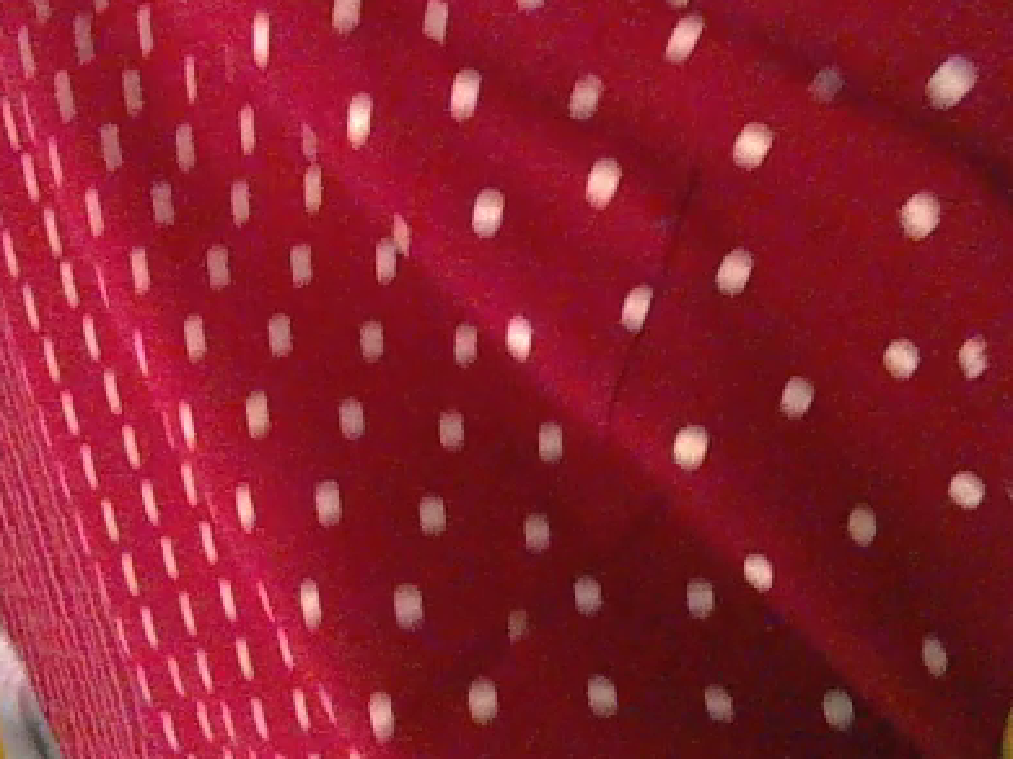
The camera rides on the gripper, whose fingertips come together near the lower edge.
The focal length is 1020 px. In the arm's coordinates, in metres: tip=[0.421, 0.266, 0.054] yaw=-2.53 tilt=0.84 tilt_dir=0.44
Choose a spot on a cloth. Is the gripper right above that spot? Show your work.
Cloth: at (594, 268)
Spot straight below the gripper: (751, 569)
Offset right in the picture ≈ -0.018 m
Offset up in the picture ≈ 0.033 m
Picture right, in the arm's axes = (cos(yaw), sin(yaw)) = (cos(-2.53), sin(-2.53)) = (-0.819, -0.574)
Picture up, in the arm's axes = (-sin(yaw), cos(yaw)) = (0.574, -0.819)
Move = offset right × picture right + offset up × picture up = -0.018 × (-0.819, -0.574) + 0.033 × (0.574, -0.819) = (0.034, -0.017) m
Goal = tip + move = (0.421, 0.266) + (0.034, -0.017) = (0.455, 0.249) m
Distance to move = √(0.034² + (-0.017)²) = 0.038 m
Lined up (within 0.02 m)? 0.038 ≥ 0.02, so no
